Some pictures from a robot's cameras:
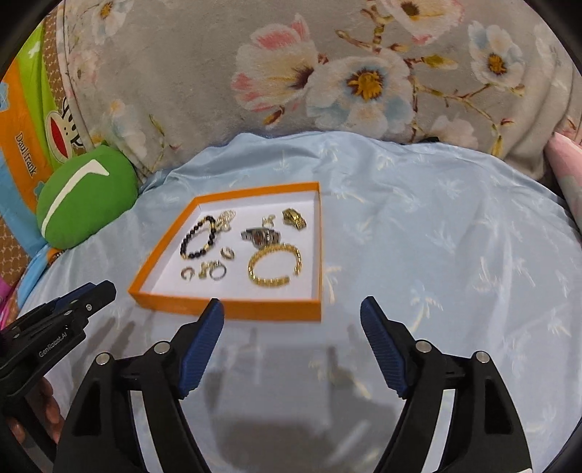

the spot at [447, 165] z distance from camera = 31.4 cm
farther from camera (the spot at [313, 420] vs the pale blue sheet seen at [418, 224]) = the pale blue sheet seen at [418, 224]
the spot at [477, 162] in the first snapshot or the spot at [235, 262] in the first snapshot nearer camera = the spot at [235, 262] in the first snapshot
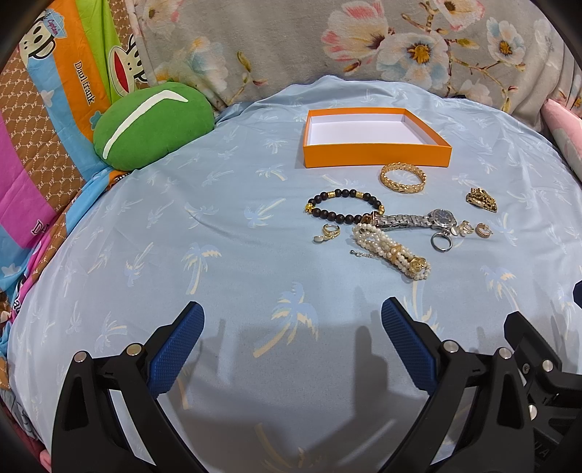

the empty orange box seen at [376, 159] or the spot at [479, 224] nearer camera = the spot at [479, 224]
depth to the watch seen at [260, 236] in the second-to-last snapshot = 26.7 cm
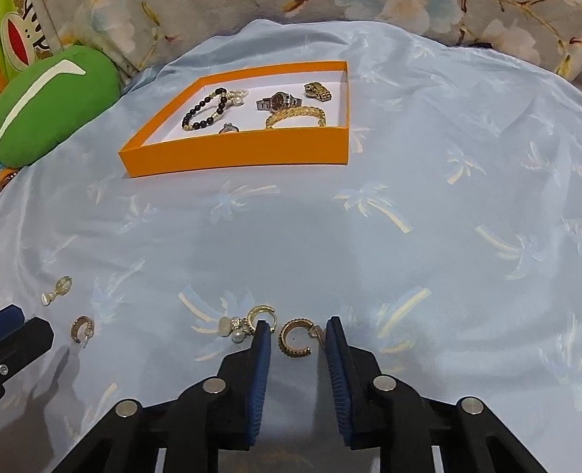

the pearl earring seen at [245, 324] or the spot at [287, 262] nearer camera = the pearl earring seen at [245, 324]
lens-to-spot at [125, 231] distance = 19.8 cm
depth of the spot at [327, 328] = 11.6 cm
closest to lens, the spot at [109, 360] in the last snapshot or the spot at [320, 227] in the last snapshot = the spot at [109, 360] in the last snapshot
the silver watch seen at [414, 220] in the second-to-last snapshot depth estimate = 17.8 cm
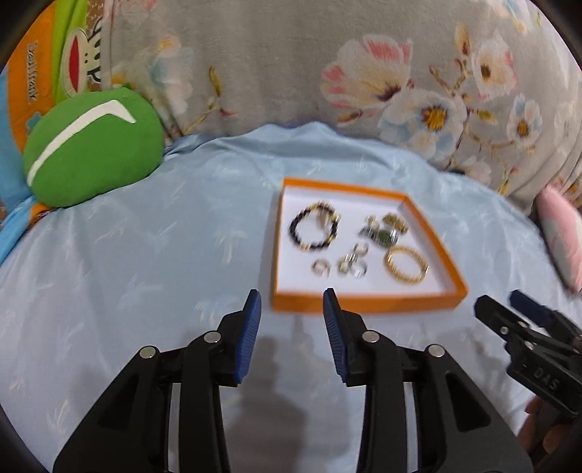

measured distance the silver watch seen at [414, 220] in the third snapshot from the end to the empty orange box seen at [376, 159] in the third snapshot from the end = 12.3 cm
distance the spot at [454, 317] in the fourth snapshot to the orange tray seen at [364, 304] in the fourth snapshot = 12.5 cm
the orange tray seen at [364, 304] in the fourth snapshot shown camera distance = 17.9 cm
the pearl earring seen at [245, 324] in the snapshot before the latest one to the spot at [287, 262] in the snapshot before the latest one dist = 4.2 cm
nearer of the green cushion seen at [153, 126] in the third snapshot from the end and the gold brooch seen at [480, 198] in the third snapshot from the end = the gold brooch
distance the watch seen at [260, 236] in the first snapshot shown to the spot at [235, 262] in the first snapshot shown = 4.4 cm
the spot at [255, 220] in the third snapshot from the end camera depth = 22.2 cm
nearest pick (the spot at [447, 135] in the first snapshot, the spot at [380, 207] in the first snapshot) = the spot at [380, 207] in the first snapshot
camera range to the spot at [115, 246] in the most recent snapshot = 21.5 cm
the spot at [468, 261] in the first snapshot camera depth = 19.2 cm
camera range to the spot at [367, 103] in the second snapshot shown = 43.6 cm
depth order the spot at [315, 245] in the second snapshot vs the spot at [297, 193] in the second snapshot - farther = the spot at [297, 193] in the second snapshot
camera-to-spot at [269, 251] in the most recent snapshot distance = 24.6 cm
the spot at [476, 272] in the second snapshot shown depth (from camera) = 13.3 cm
